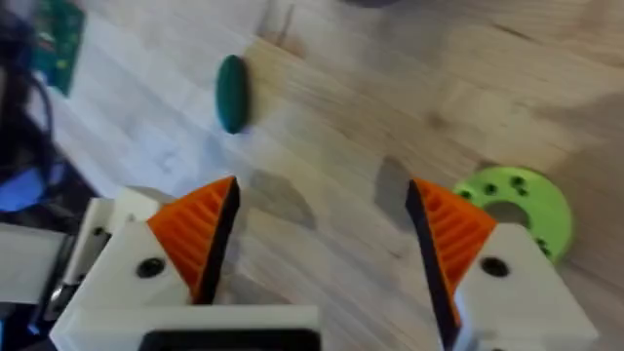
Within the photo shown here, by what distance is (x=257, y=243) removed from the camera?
0.44 meters

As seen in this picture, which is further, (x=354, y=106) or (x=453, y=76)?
(x=354, y=106)

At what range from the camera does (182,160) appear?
0.51 metres

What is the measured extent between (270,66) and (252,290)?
27.4cm

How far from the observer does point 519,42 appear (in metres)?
0.27

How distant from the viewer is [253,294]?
44.9cm

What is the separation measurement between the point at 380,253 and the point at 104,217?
0.812 feet

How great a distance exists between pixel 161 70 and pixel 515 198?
48.8 centimetres

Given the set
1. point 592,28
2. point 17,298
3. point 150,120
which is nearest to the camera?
point 592,28

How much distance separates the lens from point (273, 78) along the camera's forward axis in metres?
0.41

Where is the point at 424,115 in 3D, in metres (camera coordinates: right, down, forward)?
(0.095, -0.049, 0.314)

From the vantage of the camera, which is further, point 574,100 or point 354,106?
point 354,106

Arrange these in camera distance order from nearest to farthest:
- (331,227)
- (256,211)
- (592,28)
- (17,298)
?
(592,28), (17,298), (331,227), (256,211)

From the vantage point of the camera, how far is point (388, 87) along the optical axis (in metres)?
0.33

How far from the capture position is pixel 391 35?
324 mm

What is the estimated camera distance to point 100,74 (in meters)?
0.62

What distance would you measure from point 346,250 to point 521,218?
0.541ft

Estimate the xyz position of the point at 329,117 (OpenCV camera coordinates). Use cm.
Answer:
(1.3, -5.5, 36.9)

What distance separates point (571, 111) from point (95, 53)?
708 mm

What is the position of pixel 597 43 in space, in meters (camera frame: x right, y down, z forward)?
(0.191, -0.087, 0.243)

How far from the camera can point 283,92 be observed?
40.1 cm

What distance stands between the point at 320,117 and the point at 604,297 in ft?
0.91

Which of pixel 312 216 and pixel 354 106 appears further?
pixel 312 216
